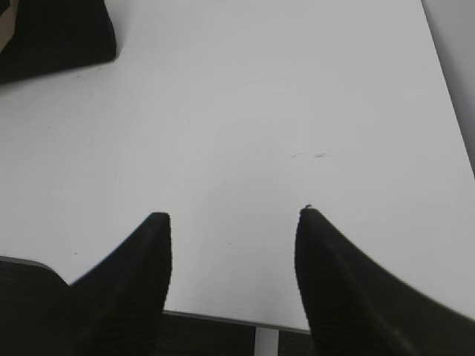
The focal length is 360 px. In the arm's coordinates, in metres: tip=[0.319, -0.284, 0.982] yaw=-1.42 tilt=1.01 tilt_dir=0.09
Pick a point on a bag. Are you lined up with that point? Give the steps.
Bag: at (60, 36)
Spot straight below the gripper: (204, 342)
Gap right in the image: about -0.164 m
Gap up in the image: about 0.282 m
Image right, in the arm's axes = (cos(yaw), sin(yaw)) = (cos(-1.42), sin(-1.42)) = (0.150, -0.989)
Image up, in the arm's axes = (-sin(yaw), cos(yaw)) = (0.989, 0.150)
Move = gap right * image right + gap up * image up = -0.164 * (0.150, -0.989) + 0.282 * (0.989, 0.150) = (0.254, 0.204) m
Target = tip + move = (0.319, -0.284) + (0.254, 0.204) = (0.573, -0.080) m
Distance to move = sqrt(0.254^2 + 0.204^2) = 0.326 m
Lined up (within 0.02 m)? 0.326 >= 0.02, so no
